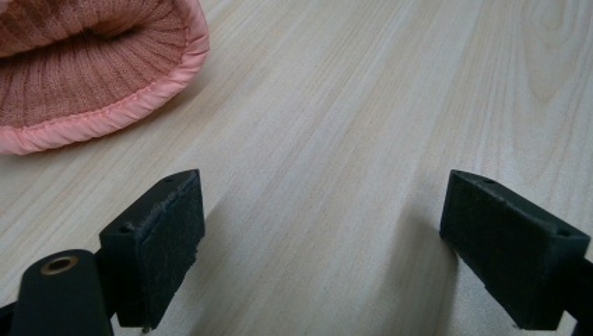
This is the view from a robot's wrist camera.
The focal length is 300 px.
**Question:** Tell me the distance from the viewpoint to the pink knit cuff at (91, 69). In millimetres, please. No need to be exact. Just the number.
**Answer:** 107

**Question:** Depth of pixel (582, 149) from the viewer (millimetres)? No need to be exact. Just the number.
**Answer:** 120

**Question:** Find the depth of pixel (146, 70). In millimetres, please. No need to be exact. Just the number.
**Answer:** 113

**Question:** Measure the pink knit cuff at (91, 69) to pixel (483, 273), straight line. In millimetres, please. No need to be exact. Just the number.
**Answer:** 138

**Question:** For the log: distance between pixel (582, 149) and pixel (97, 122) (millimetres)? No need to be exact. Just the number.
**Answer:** 189

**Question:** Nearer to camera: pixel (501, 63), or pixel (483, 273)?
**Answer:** pixel (483, 273)

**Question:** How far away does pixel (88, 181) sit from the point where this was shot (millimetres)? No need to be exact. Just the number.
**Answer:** 111

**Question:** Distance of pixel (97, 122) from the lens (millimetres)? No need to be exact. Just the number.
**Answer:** 113

